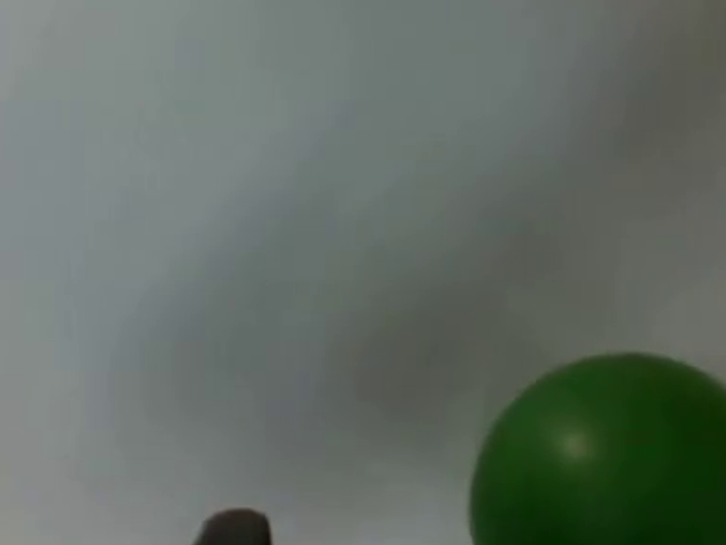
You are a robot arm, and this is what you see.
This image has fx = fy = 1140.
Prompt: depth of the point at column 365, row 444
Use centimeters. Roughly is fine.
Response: 18 cm.

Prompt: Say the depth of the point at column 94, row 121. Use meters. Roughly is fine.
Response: 0.18 m.

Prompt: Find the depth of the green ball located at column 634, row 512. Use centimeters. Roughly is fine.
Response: 15 cm.

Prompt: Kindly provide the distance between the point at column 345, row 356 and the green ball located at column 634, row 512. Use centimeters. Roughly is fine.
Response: 5 cm.

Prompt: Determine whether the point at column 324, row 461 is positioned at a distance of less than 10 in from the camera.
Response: Yes.

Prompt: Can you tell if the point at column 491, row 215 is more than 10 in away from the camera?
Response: No.

